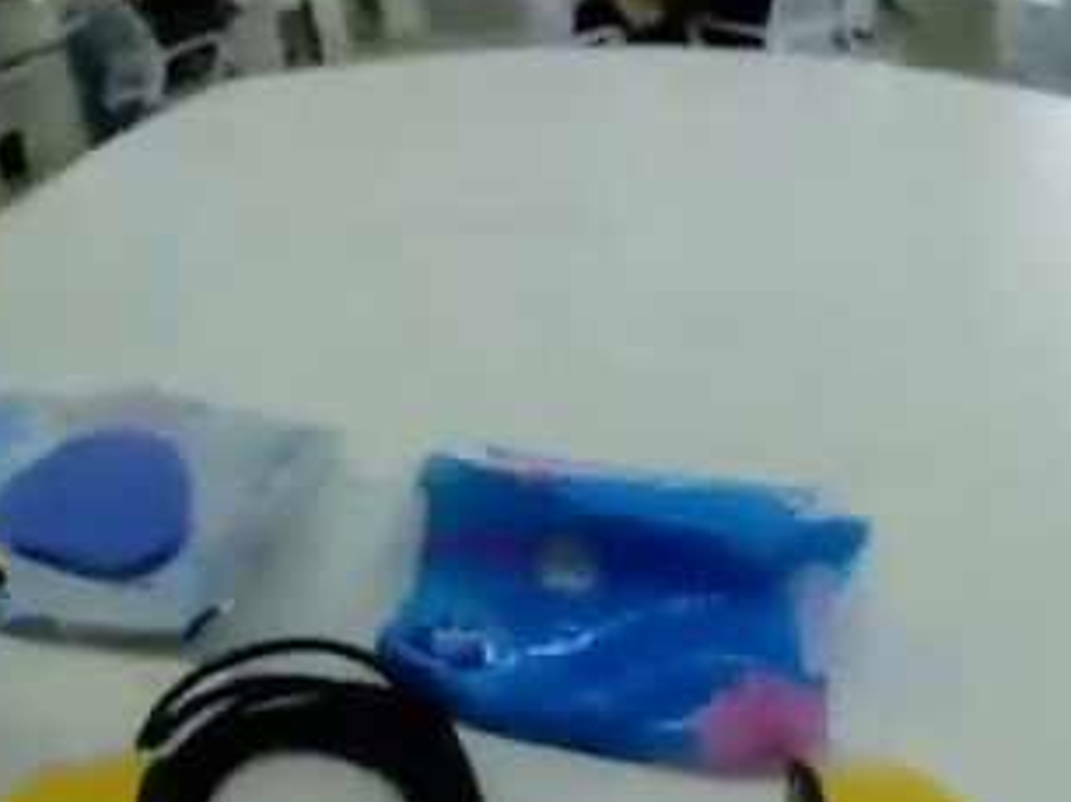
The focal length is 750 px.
Not the length, the width: how wide is the blue crinkled packet located at (624, 604)?
(1) 8.3 cm (2) 5.3 cm
(1)
closer to camera: the blue crinkled packet located at (624, 604) or the white tabletop located at (1016, 320)?
(1) the blue crinkled packet (2) the white tabletop
(1)
